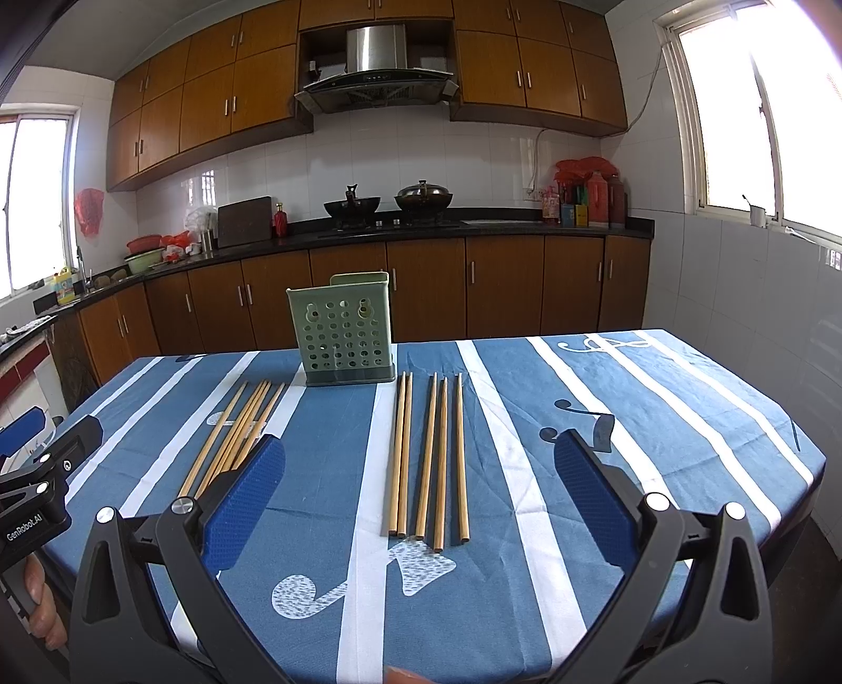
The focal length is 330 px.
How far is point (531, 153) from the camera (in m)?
1.889
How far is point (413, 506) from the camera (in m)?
0.259
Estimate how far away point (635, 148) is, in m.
1.481
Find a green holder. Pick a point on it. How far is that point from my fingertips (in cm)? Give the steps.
Where the fingertips would meet: at (423, 431), depth ≈ 12.9 cm
Green holder: at (341, 329), depth ≈ 42.9 cm
Forward = object depth − fingertip depth = 42.9 − 12.9 = 30.0 cm
Right of the fingertips ≈ -10.7 cm
Down from the fingertips ≈ -5.3 cm
Total distance = √(forward² + right² + down²) = √(30.0² + (-10.7)² + (-5.3)²) = 32.3 cm
